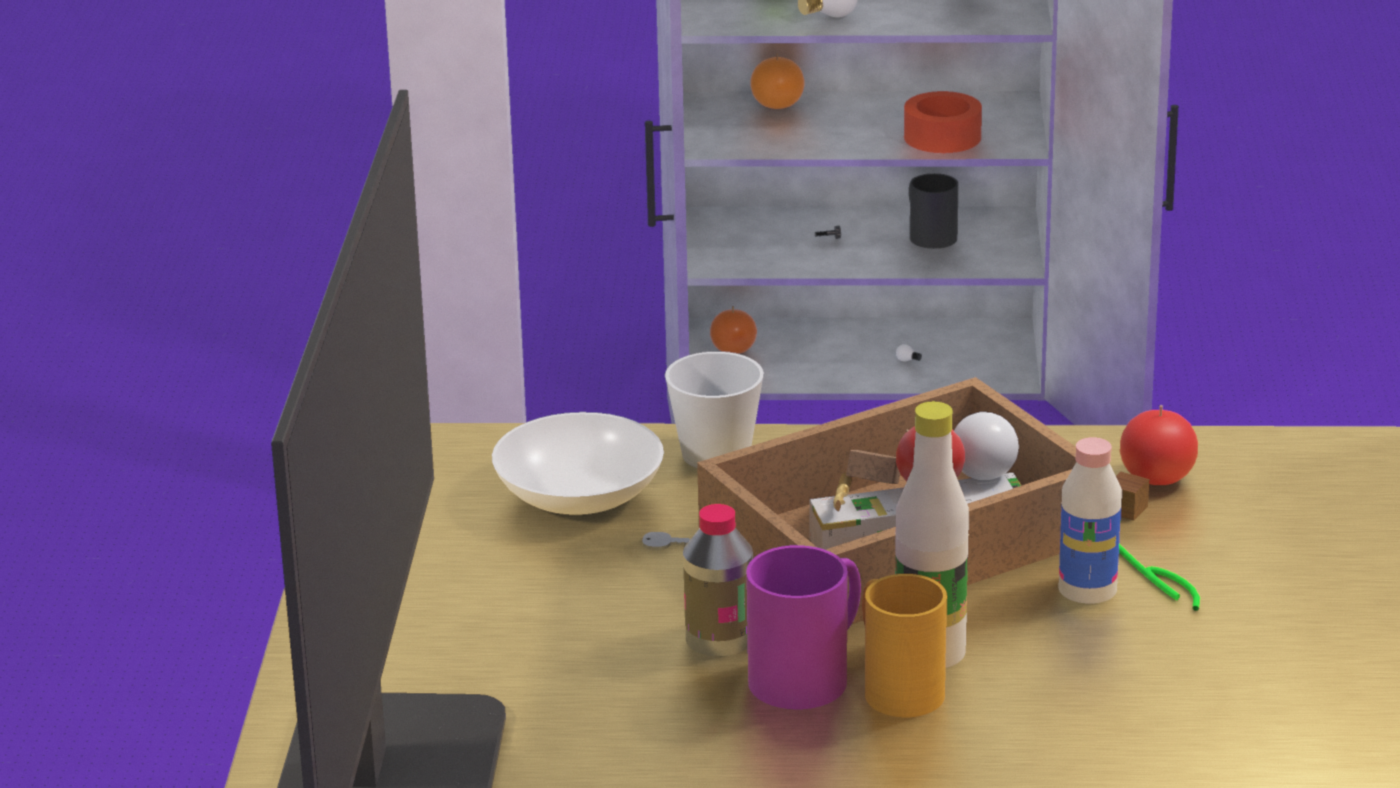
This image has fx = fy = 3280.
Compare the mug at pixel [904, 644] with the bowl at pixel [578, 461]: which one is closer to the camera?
mug
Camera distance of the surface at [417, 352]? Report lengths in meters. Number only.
2.72
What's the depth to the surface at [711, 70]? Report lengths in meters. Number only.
4.81
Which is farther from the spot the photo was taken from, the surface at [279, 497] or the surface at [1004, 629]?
surface at [1004, 629]
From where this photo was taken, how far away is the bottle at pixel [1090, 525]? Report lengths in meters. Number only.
2.80
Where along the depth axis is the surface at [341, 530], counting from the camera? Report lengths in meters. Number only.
2.37
